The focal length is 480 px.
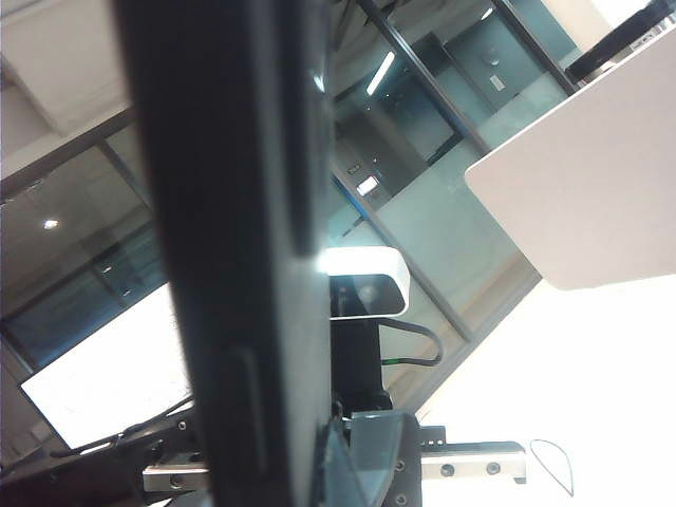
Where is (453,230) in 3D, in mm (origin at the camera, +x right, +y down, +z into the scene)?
(782, -152, 3428)

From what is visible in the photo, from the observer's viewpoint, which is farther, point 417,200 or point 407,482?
point 417,200

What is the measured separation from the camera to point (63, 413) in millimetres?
2168

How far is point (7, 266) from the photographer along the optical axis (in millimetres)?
2865

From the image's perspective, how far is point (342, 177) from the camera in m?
3.379

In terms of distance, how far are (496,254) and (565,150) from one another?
2772 mm

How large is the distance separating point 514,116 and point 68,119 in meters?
2.934

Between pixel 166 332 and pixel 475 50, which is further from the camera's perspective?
pixel 475 50

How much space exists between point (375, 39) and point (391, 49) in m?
0.138

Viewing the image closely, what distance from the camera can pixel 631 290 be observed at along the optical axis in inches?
33.71

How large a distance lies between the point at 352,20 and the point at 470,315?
2325 millimetres

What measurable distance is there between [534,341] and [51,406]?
2.152 m

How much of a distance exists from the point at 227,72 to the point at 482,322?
3475mm

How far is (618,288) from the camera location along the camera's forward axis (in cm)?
89.7

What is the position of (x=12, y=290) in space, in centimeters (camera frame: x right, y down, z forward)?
(-203.8, 23.9, 295.9)

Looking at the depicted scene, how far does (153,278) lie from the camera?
3075mm

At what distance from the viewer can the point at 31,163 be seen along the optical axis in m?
2.490

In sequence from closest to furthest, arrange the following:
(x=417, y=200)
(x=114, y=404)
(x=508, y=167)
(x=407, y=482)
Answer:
(x=407, y=482) → (x=508, y=167) → (x=114, y=404) → (x=417, y=200)

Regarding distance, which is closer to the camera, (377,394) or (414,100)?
(377,394)

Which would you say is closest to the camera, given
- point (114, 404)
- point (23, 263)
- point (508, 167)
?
point (508, 167)

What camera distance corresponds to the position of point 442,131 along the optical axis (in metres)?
3.557

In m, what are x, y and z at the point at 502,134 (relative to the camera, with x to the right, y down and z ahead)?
(1.169, -0.868, 3.564)

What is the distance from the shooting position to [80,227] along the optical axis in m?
2.977
